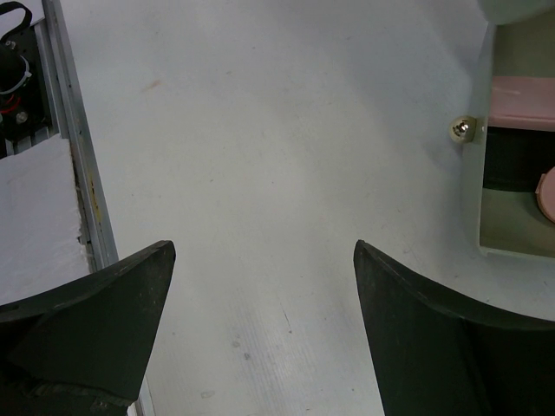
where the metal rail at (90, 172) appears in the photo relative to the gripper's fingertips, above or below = above
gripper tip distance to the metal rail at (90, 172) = 38.0 cm
